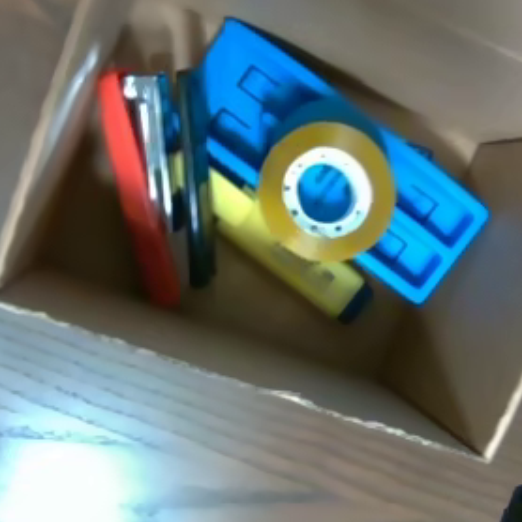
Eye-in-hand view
Before I do anything, I need to know how wide the yellow tape roll at (325, 143) is. Give it in cm. No need to be exact. Don't use digits.

five centimetres

